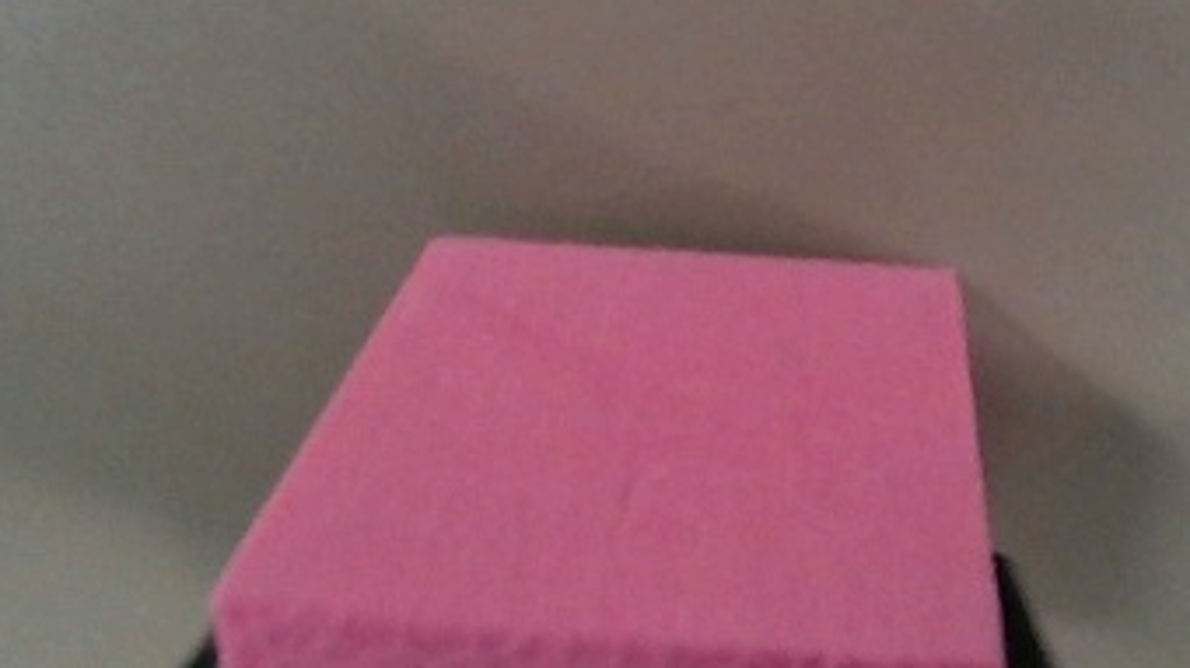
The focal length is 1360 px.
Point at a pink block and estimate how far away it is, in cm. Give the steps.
Location: (603, 610)
Edge pixels: (218, 598), (992, 598)
Size in pixels = 992 - 218 = 774 px
Actual size ≈ 5.8 cm
Distance = focal length × actual size / size in pixels = 1360 × 5.8 / 774 = 10.2 cm
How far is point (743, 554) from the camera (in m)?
0.105
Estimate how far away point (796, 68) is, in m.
0.141
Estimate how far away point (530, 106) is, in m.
0.151
